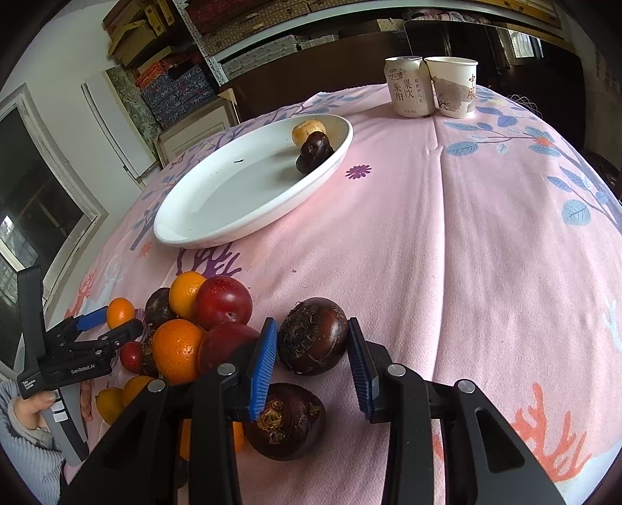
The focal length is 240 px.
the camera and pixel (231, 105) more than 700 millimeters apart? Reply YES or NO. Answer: YES
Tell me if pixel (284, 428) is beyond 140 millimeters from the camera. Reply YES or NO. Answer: NO
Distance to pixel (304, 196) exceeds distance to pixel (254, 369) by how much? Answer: The gap is 107 millimeters.
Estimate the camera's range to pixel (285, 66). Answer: Depth: 807 millimeters.
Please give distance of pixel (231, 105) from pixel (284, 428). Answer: Close to 1271 millimeters.
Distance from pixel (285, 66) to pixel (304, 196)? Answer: Around 1061 millimeters.
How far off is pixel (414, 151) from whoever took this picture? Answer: Approximately 209 millimeters.
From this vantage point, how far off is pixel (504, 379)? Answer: About 78 millimeters from the camera.
